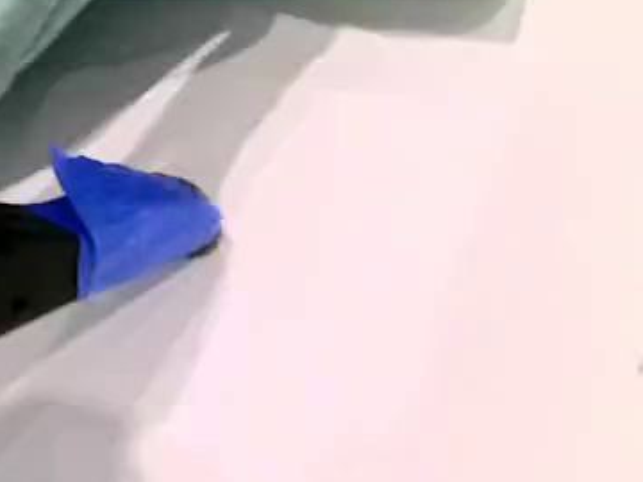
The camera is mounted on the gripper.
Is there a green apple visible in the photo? No, there is no green apple visible in the photo.
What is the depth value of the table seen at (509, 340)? About 13.4 cm
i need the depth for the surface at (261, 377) About 14.6 cm
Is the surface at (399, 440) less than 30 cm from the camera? Yes
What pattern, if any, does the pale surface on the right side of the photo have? Plain, with no distinct pattern
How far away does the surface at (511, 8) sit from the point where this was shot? About 15.3 cm
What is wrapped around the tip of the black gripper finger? Blue tape-like material
